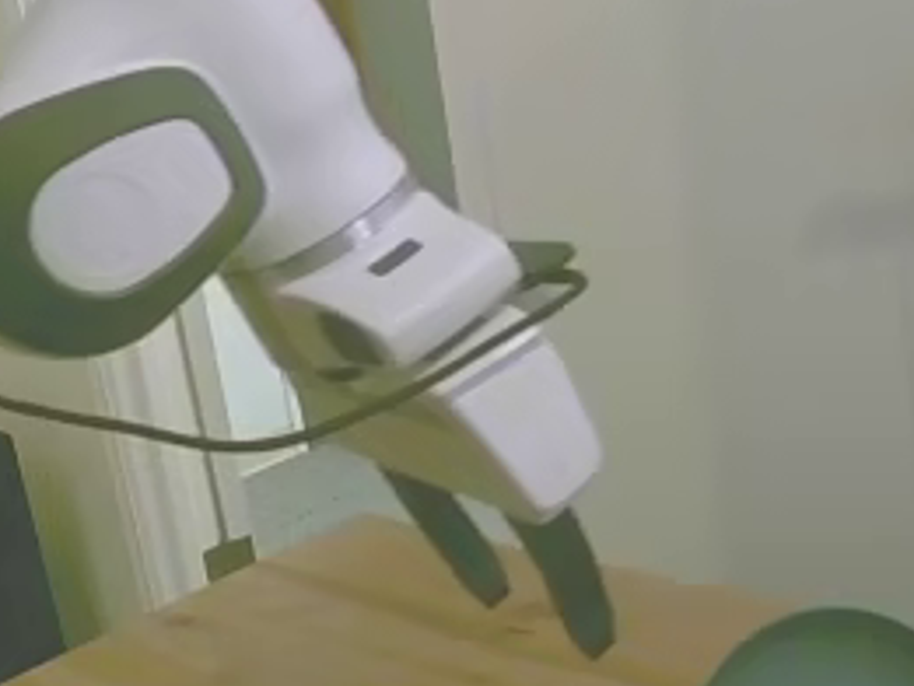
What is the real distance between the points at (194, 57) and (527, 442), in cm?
18.1
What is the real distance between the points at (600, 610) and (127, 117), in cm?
28.8
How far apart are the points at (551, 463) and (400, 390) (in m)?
0.08
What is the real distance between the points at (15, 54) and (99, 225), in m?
0.07
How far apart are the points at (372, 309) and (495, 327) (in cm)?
4.6
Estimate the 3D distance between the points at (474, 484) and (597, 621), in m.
0.10
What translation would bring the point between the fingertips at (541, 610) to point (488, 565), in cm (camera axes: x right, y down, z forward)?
-2.6, -1.7, 2.8
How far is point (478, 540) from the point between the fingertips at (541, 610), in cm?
4.9
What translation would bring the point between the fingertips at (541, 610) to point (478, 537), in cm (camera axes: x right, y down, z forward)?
-3.1, -3.1, 2.3
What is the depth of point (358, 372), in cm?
55.7
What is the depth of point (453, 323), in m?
0.50
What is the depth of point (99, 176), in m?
0.45
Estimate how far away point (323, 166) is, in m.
0.52
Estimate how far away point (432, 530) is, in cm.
66.1
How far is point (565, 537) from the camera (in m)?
0.58
